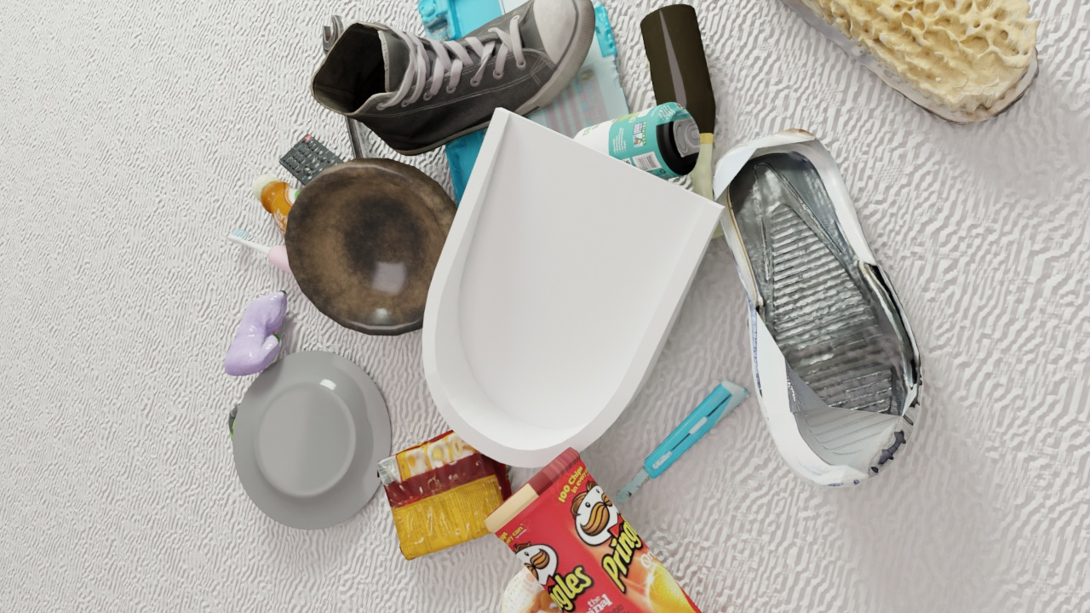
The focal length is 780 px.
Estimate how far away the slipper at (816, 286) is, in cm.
55.7
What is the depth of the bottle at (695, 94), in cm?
62.3
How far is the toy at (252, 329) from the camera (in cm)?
82.6
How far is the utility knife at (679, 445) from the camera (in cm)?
61.8
